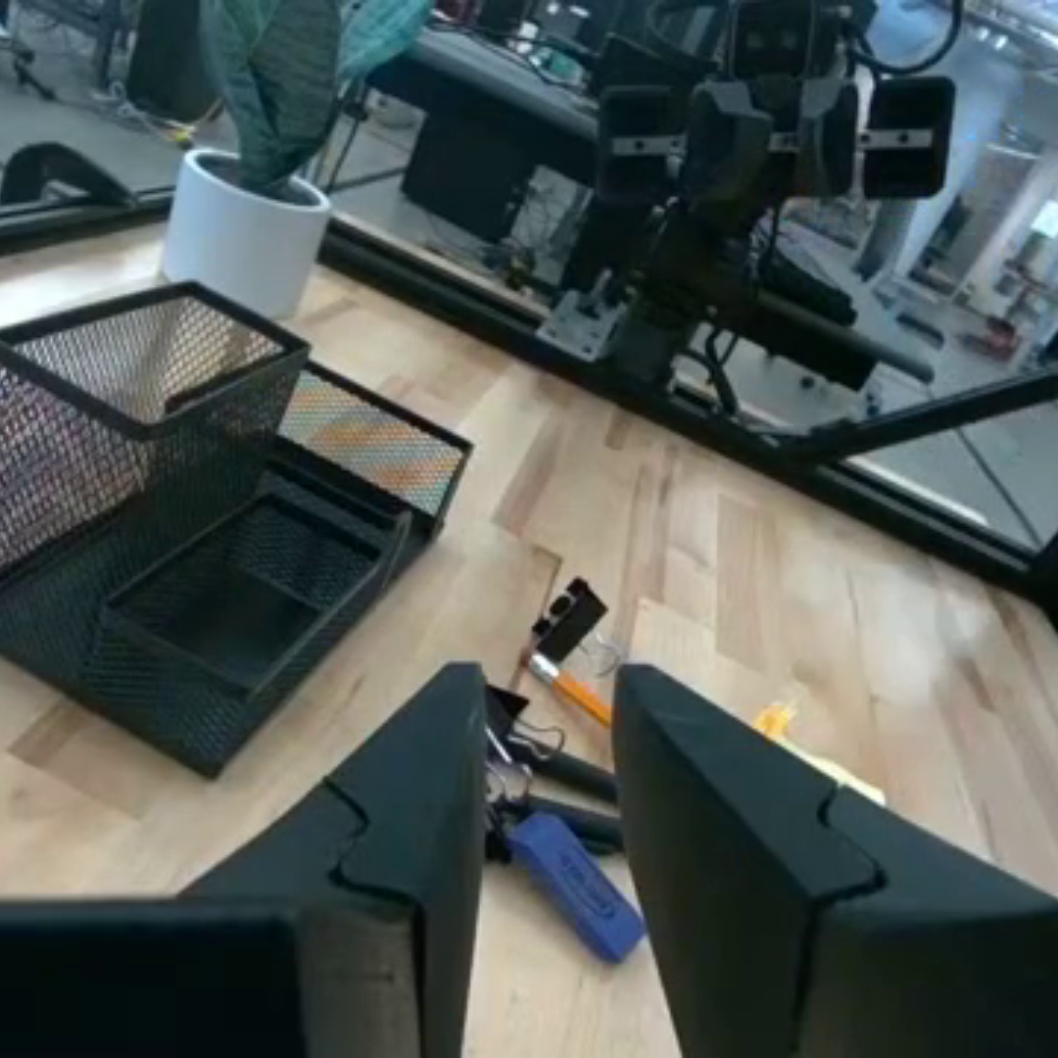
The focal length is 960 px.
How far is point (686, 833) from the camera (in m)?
0.08
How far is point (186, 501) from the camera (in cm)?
32.5
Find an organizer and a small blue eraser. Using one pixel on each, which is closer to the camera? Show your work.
Organizer: pixel (207, 495), depth ~ 33.6 cm
Small blue eraser: pixel (548, 850), depth ~ 30.2 cm
Depths: 30.2 < 33.6
Answer: small blue eraser
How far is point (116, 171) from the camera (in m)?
0.67
